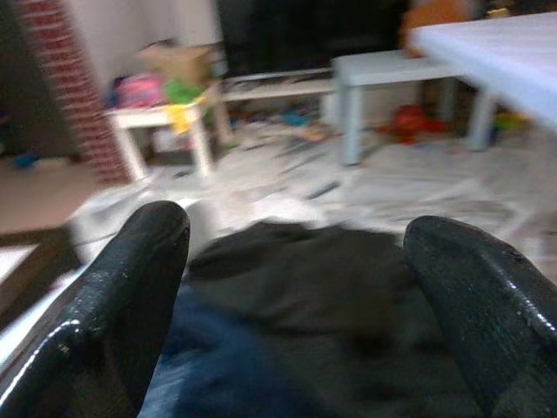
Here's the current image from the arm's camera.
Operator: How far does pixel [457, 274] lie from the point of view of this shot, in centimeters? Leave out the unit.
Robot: 7.7
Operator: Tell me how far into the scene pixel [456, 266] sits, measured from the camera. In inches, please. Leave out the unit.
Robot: 3.0
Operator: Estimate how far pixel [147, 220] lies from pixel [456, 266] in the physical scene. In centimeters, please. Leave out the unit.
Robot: 7.0
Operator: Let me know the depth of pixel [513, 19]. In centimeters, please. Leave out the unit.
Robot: 84.9
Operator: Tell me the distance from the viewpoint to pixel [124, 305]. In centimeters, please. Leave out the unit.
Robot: 6.1
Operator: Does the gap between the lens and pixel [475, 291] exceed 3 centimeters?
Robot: Yep.
